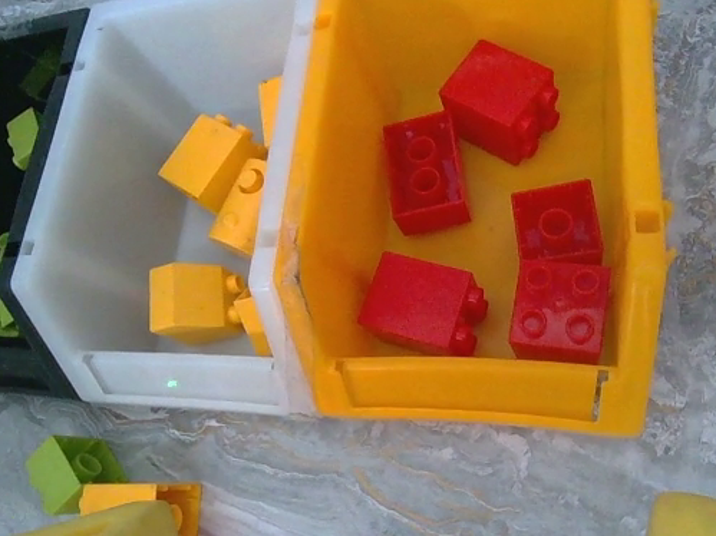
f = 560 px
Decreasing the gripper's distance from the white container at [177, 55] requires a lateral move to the left.
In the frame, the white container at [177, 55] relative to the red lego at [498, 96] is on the left.
